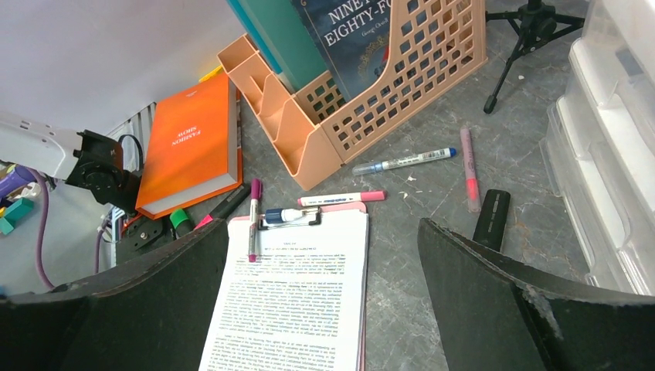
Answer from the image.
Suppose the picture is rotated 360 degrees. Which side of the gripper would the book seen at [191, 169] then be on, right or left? Left
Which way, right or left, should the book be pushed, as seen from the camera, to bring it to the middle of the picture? Right
